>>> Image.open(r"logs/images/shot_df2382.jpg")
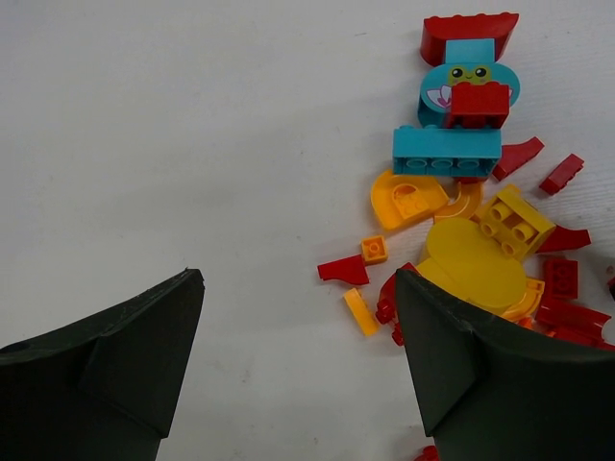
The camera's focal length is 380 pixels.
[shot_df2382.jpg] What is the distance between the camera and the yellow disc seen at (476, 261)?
8.5 inches
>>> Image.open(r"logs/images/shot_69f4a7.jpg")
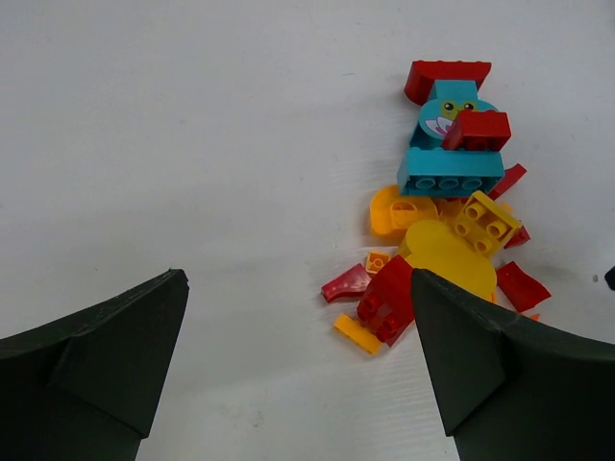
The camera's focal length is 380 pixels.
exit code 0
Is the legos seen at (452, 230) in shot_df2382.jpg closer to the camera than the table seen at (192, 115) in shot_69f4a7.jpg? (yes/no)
Yes
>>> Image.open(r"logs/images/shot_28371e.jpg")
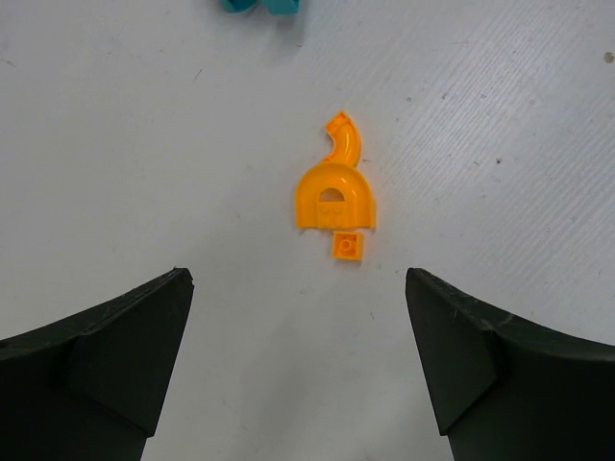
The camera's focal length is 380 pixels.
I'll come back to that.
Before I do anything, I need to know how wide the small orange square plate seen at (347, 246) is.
0.7 inches
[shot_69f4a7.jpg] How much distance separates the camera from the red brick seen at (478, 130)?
9.4 inches
